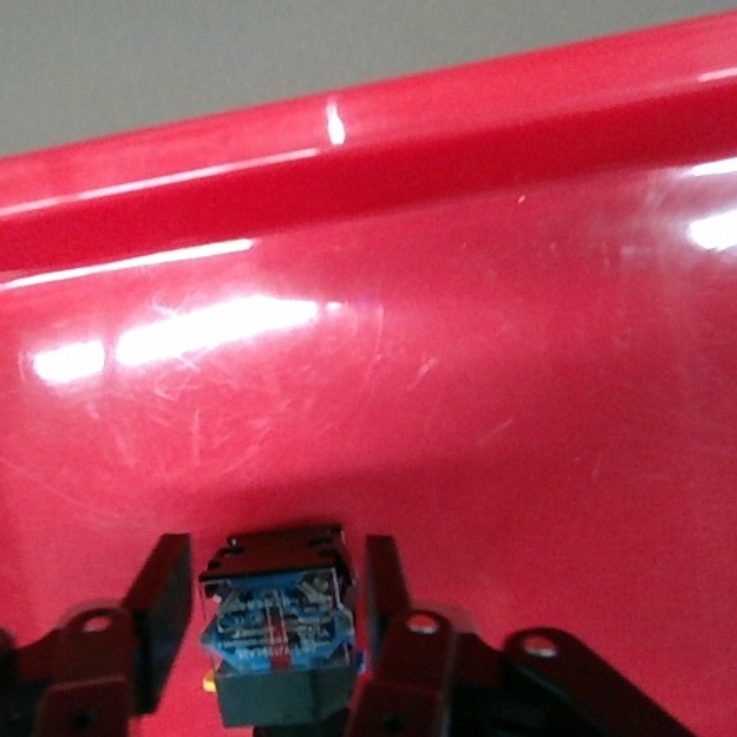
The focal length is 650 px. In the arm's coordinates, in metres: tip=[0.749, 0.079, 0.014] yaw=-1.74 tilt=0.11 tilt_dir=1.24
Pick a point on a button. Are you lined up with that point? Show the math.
Button: pixel (280, 620)
Where the gripper would land: (276, 596)
Offset right in the image ≈ 0.004 m
Offset up in the image ≈ 0.002 m
Image right, in the arm's axes = (cos(yaw), sin(yaw)) = (cos(-1.74), sin(-1.74)) = (-0.168, -0.986)
Image up, in the arm's axes = (-sin(yaw), cos(yaw)) = (0.986, -0.168)
Move = offset right × image right + offset up × image up = 0.004 × (-0.168, -0.986) + 0.002 × (0.986, -0.168) = (0.001, -0.004) m
Goal = tip + move = (0.749, 0.079) + (0.001, -0.004) = (0.750, 0.075) m
Length of the move = √(0.001² + (-0.004)²) = 0.004 m
Lined up (within 0.02 m)? 0.004 < 0.02, so yes
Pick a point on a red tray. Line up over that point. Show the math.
Red tray: pixel (446, 362)
Where the gripper would land: (276, 596)
Offset right in the image ≈ 0.044 m
Offset up in the image ≈ 0.058 m
Image right, in the arm's axes = (cos(yaw), sin(yaw)) = (cos(-1.74), sin(-1.74)) = (-0.168, -0.986)
Image up, in the arm's axes = (-sin(yaw), cos(yaw)) = (0.986, -0.168)
Move = offset right × image right + offset up × image up = 0.044 × (-0.168, -0.986) + 0.058 × (0.986, -0.168) = (0.050, -0.053) m
Goal = tip + move = (0.749, 0.079) + (0.050, -0.053) = (0.799, 0.026) m
Length of the move = √(0.050² + (-0.053)²) = 0.073 m
Lined up before the move (within 0.02 m)? 0.073 ≥ 0.02, so no
